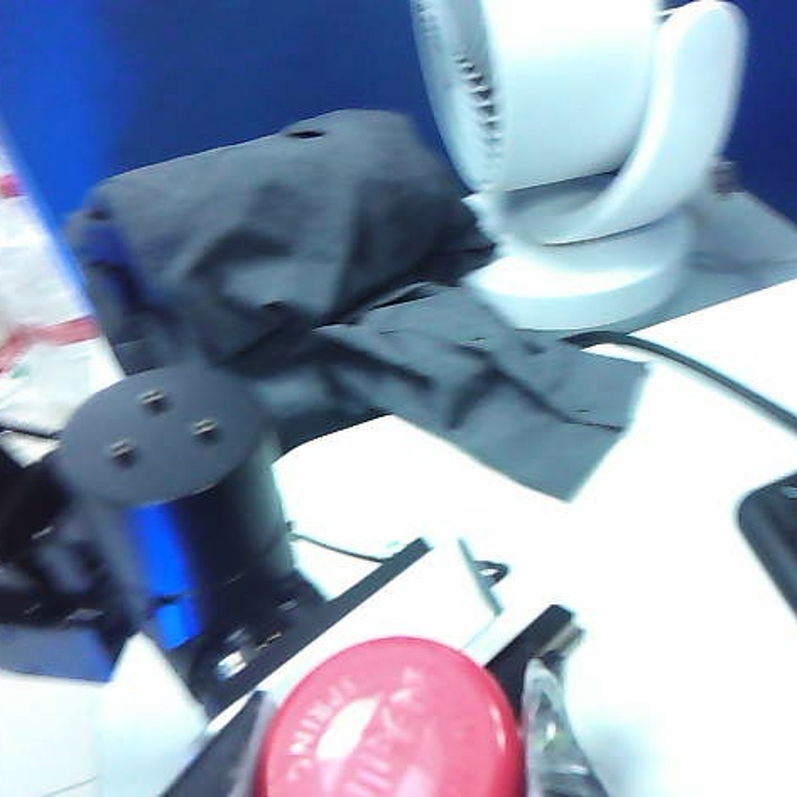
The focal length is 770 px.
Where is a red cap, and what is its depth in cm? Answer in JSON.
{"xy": [390, 718], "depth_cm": 9.2}
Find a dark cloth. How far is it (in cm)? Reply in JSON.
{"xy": [294, 237], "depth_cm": 45.3}
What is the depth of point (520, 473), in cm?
41.3
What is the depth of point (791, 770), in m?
0.297
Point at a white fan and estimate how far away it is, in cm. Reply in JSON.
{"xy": [596, 152], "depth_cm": 49.9}
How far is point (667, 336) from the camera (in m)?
0.493
